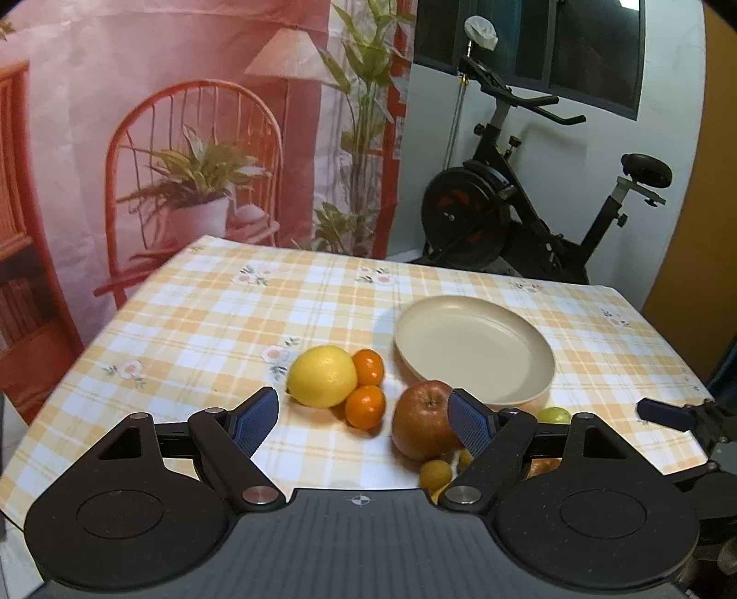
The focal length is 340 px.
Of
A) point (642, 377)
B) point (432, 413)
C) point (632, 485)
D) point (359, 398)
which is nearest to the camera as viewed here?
point (632, 485)

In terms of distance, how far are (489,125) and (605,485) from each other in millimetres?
1491

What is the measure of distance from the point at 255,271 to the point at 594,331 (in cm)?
55.7

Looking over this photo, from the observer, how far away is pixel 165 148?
1.631 feet

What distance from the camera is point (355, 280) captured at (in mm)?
526

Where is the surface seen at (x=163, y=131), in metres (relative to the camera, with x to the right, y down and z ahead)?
(-0.352, -0.322, 0.478)

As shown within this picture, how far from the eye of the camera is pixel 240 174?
66.2 centimetres

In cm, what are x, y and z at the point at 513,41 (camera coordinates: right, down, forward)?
(83.9, -148.4, 130.6)

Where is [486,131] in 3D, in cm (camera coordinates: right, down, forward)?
(52.5, -75.4, 122.7)

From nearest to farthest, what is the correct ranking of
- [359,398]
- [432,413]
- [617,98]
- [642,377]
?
[432,413] < [359,398] < [642,377] < [617,98]

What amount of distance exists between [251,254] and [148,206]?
0.229 meters

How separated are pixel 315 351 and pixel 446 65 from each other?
185.3 cm

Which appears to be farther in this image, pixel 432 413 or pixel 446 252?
pixel 446 252

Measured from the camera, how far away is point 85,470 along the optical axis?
5.4 cm

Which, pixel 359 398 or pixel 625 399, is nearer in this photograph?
pixel 359 398

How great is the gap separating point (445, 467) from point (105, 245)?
62.7 centimetres

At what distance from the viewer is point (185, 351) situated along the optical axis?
0.354 m

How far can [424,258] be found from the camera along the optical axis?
1678 mm

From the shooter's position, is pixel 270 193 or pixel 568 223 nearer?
pixel 270 193

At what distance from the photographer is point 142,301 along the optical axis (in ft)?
1.384

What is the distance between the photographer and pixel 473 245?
147.7cm

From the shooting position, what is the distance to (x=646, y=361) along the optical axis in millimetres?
404

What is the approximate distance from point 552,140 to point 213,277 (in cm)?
151.8
